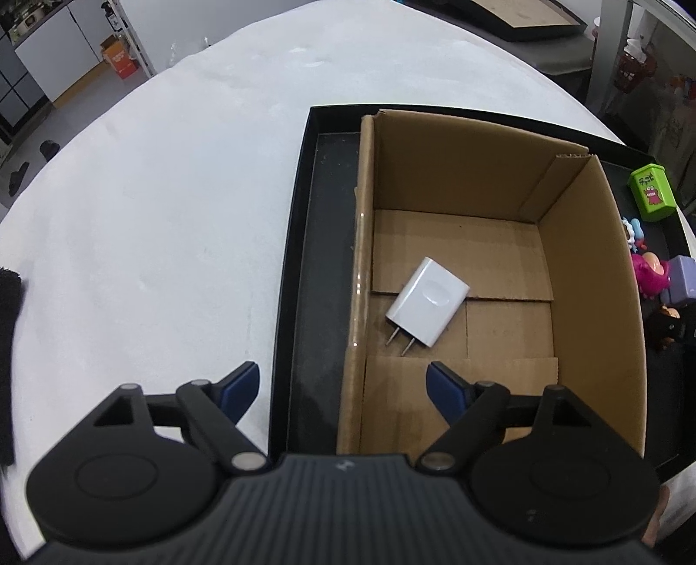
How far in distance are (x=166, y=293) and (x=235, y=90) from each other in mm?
273

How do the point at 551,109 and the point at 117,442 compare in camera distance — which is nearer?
the point at 117,442

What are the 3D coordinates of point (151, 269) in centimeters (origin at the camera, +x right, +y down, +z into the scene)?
(-17.1, -1.7, 25.3)

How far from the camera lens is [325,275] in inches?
9.10

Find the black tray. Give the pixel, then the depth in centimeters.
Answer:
(305, 278), 23.1 centimeters

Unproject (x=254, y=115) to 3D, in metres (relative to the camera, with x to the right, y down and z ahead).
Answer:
(-0.098, -0.193, 0.313)

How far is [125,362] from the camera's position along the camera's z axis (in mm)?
224

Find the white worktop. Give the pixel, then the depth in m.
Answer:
[152,217], 0.275 m

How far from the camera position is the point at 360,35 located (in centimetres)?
36.2

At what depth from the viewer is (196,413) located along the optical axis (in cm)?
7.6

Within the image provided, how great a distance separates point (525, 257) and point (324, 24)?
465 millimetres

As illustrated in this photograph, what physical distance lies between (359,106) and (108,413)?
0.277 metres

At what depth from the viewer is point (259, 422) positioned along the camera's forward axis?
7.87 inches

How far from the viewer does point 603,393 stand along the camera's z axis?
12.8 centimetres

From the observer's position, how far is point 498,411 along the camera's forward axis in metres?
0.078

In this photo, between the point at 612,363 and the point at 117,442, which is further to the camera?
the point at 612,363

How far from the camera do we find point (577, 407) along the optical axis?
0.234 feet

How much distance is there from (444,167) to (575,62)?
564 millimetres

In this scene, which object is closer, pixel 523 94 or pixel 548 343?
pixel 548 343

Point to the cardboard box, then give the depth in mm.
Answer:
[579, 304], 164 mm
